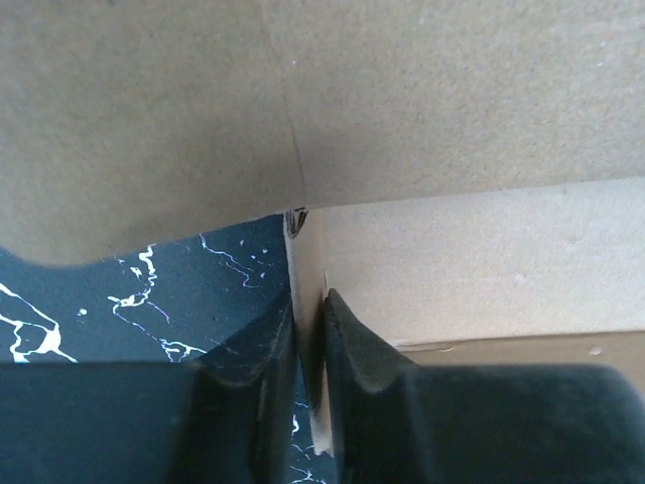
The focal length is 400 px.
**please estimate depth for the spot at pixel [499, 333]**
about 169 millimetres

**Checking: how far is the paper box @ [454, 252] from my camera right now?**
about 148 millimetres

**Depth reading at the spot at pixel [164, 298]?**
about 160 millimetres

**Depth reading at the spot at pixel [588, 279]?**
about 153 millimetres

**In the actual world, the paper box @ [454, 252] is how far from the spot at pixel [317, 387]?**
about 70 millimetres

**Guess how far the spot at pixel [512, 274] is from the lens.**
about 153 millimetres

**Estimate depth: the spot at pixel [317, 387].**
about 136 millimetres

